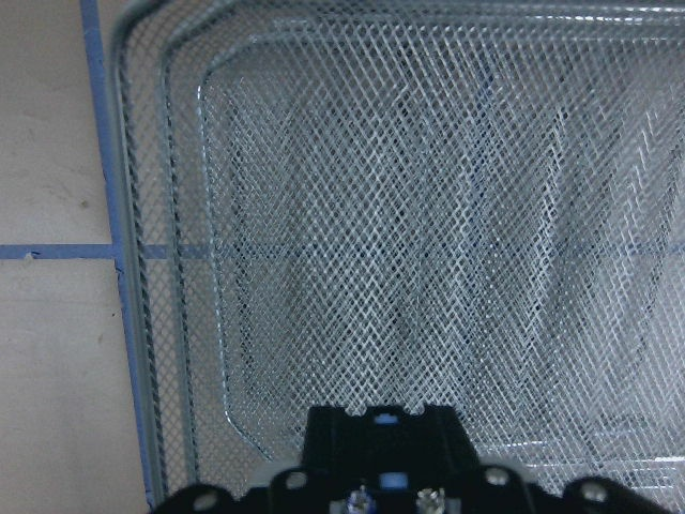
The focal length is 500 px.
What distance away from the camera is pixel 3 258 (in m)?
0.33

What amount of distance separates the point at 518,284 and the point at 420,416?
0.685 feet

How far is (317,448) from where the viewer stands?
13.4cm

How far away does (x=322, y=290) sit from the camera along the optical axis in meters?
0.33

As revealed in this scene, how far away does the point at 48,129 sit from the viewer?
1.006 feet

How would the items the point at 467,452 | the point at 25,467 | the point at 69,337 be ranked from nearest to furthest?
1. the point at 467,452
2. the point at 69,337
3. the point at 25,467

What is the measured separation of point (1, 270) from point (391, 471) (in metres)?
0.32

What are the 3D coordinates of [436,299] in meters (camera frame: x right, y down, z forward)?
(0.061, 0.028, 0.331)

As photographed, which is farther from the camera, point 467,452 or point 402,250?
point 402,250

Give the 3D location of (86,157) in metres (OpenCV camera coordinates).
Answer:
(-0.163, -0.062, 0.313)

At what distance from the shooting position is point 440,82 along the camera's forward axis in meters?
0.29

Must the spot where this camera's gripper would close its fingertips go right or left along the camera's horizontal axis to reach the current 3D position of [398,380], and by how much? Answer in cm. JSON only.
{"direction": "right", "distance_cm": 2.6}

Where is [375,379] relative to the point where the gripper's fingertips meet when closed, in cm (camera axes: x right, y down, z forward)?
(0.9, 2.8, 18.7)

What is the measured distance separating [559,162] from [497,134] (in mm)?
44

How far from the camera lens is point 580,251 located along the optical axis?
32.7 centimetres

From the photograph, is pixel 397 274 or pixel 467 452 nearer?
pixel 467 452

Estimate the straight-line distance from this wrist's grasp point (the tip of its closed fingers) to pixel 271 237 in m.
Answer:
0.18

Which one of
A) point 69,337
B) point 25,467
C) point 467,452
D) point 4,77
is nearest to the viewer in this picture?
point 467,452

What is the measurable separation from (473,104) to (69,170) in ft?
0.83

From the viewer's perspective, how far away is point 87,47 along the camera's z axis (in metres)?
0.29

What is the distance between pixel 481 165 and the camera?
1.008ft

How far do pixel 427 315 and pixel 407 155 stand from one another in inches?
4.21

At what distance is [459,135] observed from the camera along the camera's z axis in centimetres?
30.1

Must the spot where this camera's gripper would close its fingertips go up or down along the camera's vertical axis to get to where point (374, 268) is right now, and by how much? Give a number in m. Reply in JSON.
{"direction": "up", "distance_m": 0.050}

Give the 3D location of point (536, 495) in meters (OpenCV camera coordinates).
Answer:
(0.046, 0.057, 0.119)

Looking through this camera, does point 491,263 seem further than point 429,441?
Yes

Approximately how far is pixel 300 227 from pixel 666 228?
24.1 cm
